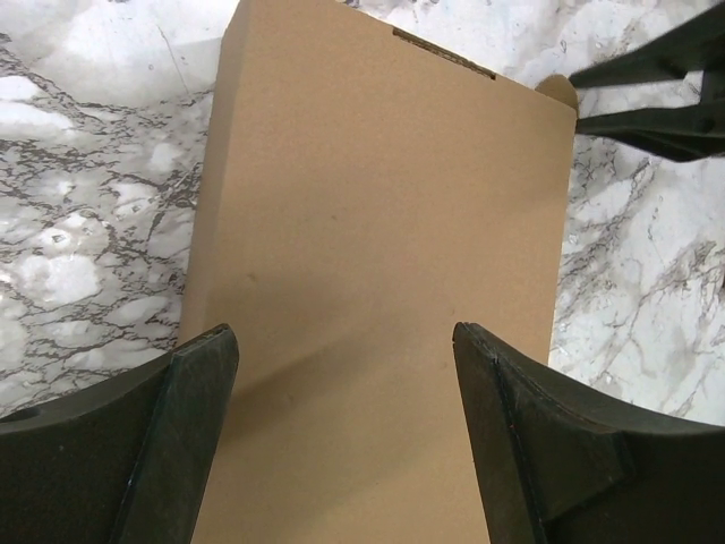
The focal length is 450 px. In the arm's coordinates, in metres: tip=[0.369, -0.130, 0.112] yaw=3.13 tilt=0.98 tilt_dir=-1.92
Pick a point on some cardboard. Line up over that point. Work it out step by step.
Cardboard: pixel (383, 197)
Where the gripper would land: (312, 326)
Gap right in the picture ≈ 0.031 m
Gap up in the picture ≈ 0.054 m
Picture right, in the arm's axes = (cos(yaw), sin(yaw)) = (cos(3.13), sin(3.13)) = (-1.000, 0.012)
Picture up, in the arm's axes = (-sin(yaw), cos(yaw)) = (-0.012, -1.000)
Move = gap right * picture right + gap up * picture up = 0.031 * (-1.000, 0.012) + 0.054 * (-0.012, -1.000) = (-0.032, -0.054) m
New position = tip + move = (0.369, -0.130) + (-0.032, -0.054) = (0.337, -0.184) m
Length of the move = sqrt((-0.032)^2 + (-0.054)^2) = 0.063 m
Lined up already (within 0.02 m)? 0.063 >= 0.02, so no
